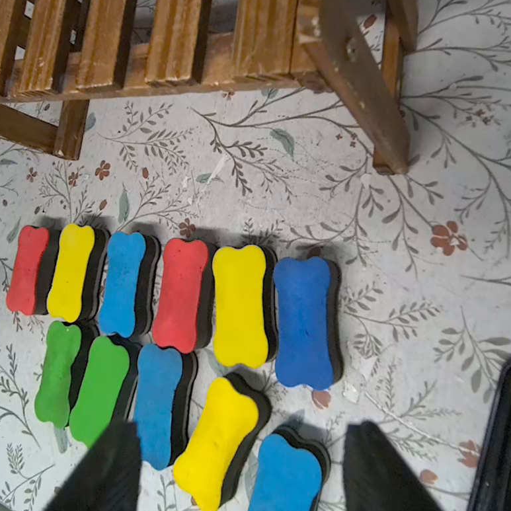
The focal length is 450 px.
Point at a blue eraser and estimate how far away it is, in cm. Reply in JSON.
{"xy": [307, 279], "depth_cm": 27.1}
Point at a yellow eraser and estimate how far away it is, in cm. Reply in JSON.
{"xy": [240, 266], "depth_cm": 29.5}
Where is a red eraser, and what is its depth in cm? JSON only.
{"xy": [24, 301], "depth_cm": 38.3}
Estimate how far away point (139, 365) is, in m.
0.316
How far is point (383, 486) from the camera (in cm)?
7.4
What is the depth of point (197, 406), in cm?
31.0
